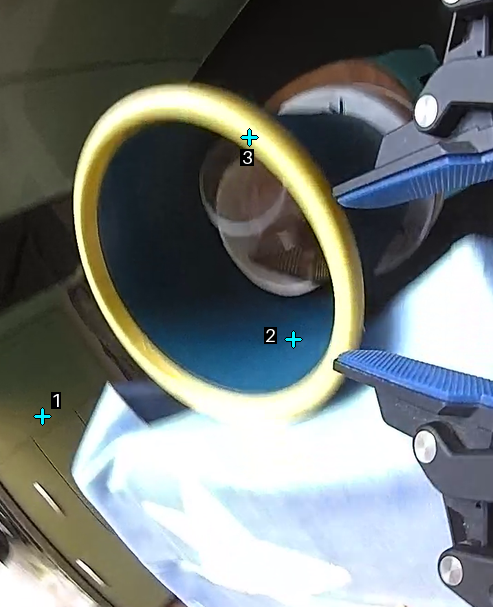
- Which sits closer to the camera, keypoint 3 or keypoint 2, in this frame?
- That's keypoint 3.
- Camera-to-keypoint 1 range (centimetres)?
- Roughly 146.2cm.
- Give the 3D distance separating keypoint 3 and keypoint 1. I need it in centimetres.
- Roughly 158.3cm.
